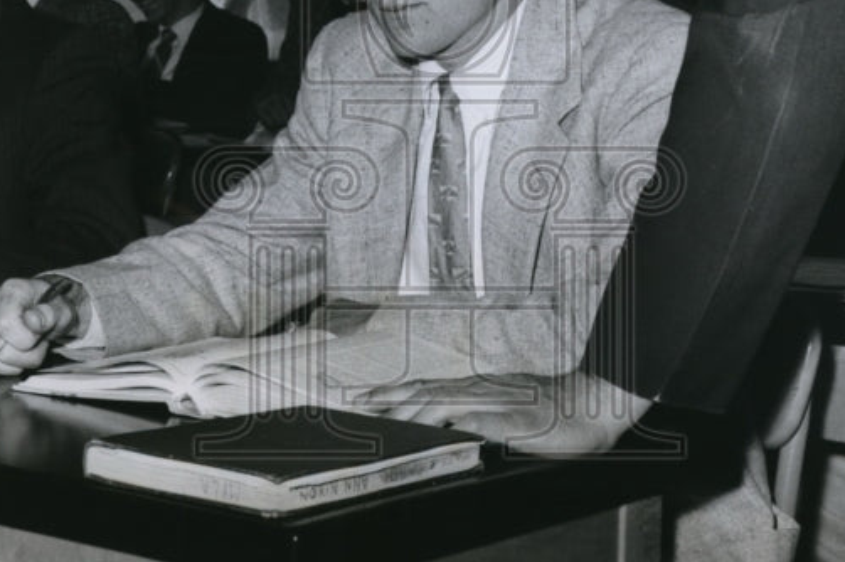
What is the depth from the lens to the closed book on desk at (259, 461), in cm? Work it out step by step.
Edge pixels: (106, 484), (479, 439)
Real size across the view ≈ 24.9 cm
Size in the image = √((479 - 106)² + (484 - 439)²) = 376 px
Focal length ≈ 1760 px
Distance = focal length × real size / size in the image = 1760 × 24.9 / 376 = 116.6 cm
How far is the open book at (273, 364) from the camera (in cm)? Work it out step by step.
Edge pixels: (18, 384), (474, 364)
Real size across the view ≈ 36.9 cm
Size in the image = √((474 - 18)² + (384 - 364)²) = 456 px
Distance = focal length × real size / size in the image = 1760 × 36.9 / 456 = 142.4 cm
